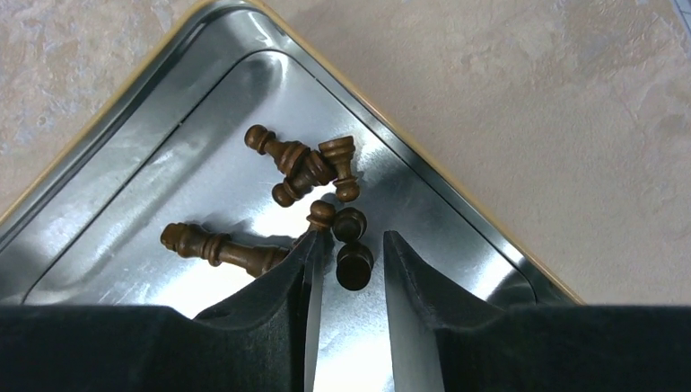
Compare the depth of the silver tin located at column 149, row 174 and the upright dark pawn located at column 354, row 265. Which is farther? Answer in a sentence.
Out of the silver tin located at column 149, row 174 and the upright dark pawn located at column 354, row 265, the one further from the camera is the silver tin.
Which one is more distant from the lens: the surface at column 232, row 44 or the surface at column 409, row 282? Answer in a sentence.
Given the surface at column 232, row 44 and the surface at column 409, row 282, the farther one from the lens is the surface at column 232, row 44.
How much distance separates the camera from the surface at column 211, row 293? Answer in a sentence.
The camera depth at the surface at column 211, row 293 is 182 mm.
